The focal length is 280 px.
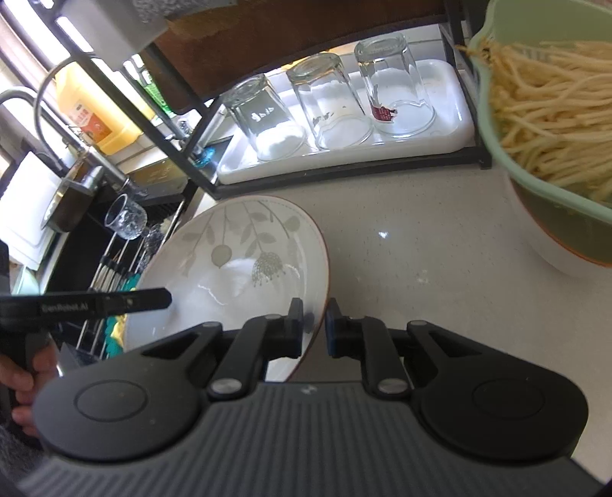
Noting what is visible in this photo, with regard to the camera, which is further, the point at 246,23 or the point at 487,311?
the point at 246,23

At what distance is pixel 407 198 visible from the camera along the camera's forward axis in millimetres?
226

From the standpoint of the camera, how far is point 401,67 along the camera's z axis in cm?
22.2

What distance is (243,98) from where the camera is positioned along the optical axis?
283mm

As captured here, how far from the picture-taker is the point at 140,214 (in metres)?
0.463

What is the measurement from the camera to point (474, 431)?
0.118 feet

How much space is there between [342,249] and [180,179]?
1.062 ft

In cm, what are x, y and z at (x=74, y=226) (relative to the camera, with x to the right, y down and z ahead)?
(-71.0, -2.3, 62.8)

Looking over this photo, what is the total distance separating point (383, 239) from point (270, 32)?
0.224 metres

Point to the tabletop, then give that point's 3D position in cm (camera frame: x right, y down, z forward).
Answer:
(413, 229), at (8.0, -0.3, 20.9)

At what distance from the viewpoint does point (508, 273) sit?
0.522 feet

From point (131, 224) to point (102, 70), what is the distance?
0.335m

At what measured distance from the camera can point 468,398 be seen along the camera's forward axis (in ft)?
0.149

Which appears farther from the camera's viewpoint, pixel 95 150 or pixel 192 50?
pixel 95 150

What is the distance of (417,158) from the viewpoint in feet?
0.769

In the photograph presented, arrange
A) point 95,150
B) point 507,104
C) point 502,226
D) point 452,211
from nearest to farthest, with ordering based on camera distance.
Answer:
point 507,104, point 502,226, point 452,211, point 95,150

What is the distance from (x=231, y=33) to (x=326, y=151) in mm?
162

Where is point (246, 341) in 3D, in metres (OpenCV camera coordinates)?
(-0.018, 0.031, 0.076)
